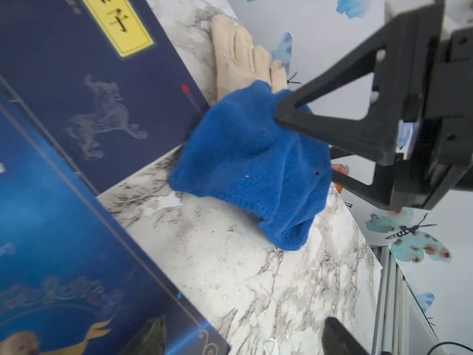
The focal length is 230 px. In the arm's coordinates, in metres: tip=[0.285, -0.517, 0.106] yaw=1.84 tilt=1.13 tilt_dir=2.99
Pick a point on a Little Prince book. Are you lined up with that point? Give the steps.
Little Prince book: pixel (1, 220)
Spot straight below the gripper: (178, 327)
Error right in the picture ≈ -0.091 m
Error up in the picture ≈ 0.040 m
Picture right, in the arm's axes = (cos(yaw), sin(yaw)) = (cos(1.84), sin(1.84)) = (-0.266, 0.964)
Picture up, in the arm's axes = (-sin(yaw), cos(yaw)) = (-0.964, -0.266)
Move = error right · picture right + error up · picture up = -0.091 · (-0.266, 0.964) + 0.040 · (-0.964, -0.266) = (-0.014, -0.098) m
Target = tip + move = (0.285, -0.517) + (-0.014, -0.098) = (0.271, -0.615) m
Distance to move = √((-0.014)² + (-0.098)²) = 0.099 m
Lined up (within 0.02 m)? 0.099 ≥ 0.02, so no
